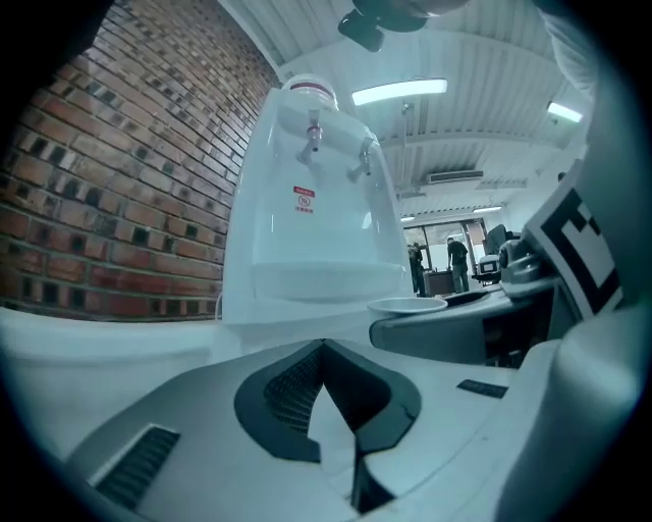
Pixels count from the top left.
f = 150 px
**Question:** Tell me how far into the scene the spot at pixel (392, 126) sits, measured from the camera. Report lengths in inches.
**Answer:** I'd estimate 79.6in.

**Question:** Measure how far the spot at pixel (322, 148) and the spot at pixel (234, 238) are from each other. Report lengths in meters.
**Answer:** About 0.252m apart.

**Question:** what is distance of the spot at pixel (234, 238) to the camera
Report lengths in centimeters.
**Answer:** Looks like 13.3cm.

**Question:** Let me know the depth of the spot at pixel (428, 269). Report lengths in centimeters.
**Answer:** The spot at pixel (428, 269) sits about 435.9cm away.

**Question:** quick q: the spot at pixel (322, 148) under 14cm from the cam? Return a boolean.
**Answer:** False

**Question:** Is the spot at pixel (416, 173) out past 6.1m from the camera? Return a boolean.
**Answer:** False

